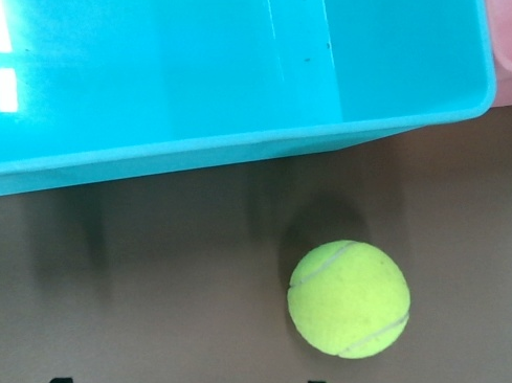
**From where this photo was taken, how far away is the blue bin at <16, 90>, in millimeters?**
It's roughly 223 mm from the lens.

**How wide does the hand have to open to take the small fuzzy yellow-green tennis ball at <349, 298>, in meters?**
About 0.066 m across.

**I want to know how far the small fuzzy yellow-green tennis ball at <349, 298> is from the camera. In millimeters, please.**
Estimated at 211 mm.

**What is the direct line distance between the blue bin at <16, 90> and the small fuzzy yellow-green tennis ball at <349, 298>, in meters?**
Roughly 0.214 m.

